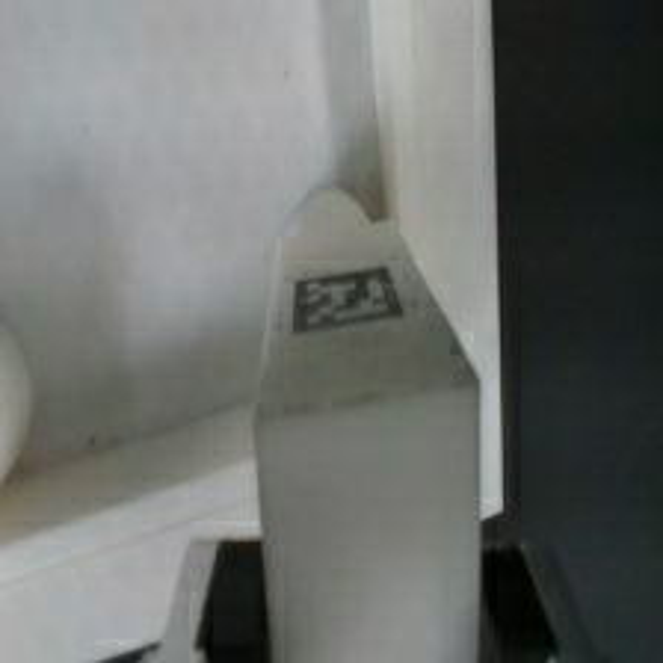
**Is the point at <75, 39> or the point at <643, 537> the nearer one? Answer in JSON.**
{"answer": "point at <75, 39>"}

**how much behind the point at <247, 430> is the point at <554, 406>
Report lengths in millimetres. Answer in JSON.**
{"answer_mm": 30}

**What distance separates the point at <190, 247> from the camera, in millimetres? Answer in JSON.**
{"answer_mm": 145}

**Depth of the point at <232, 45> from the viewer, in millimetres? Answer in JSON.**
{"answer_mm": 137}

**So how far away from us is the point at <365, 196> in this picture, in millimetres? Answer in JSON.**
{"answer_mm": 148}

